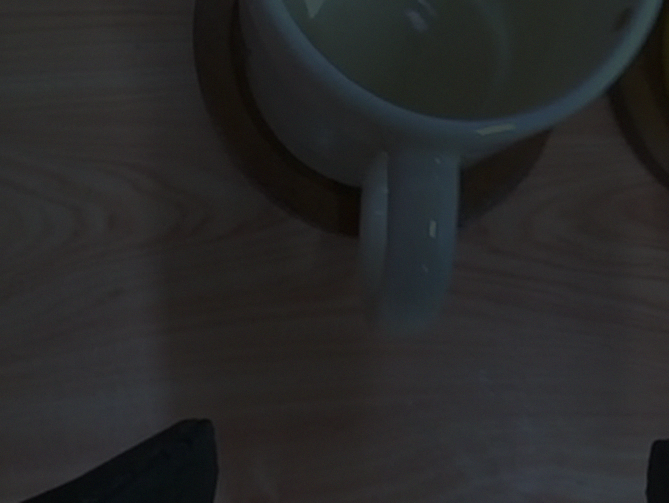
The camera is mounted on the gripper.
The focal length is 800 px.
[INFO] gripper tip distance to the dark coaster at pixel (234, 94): 0.128m
